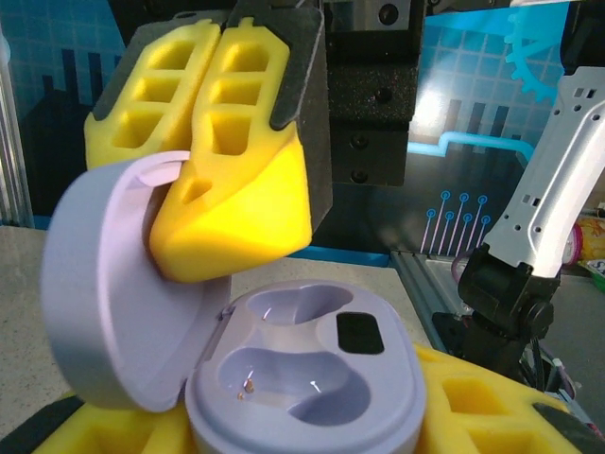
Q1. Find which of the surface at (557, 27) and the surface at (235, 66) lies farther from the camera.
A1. surface at (557, 27)

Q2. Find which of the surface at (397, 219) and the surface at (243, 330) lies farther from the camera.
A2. surface at (397, 219)

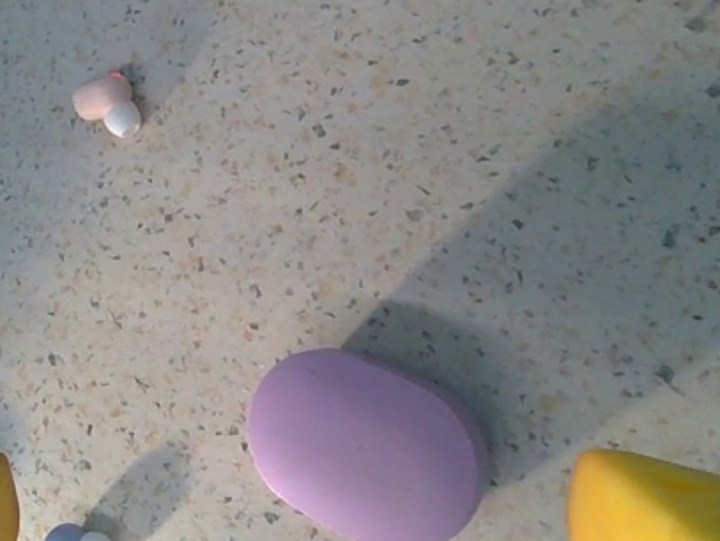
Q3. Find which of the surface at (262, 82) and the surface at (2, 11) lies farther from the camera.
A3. surface at (2, 11)

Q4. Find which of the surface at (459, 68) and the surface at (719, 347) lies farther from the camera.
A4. surface at (459, 68)

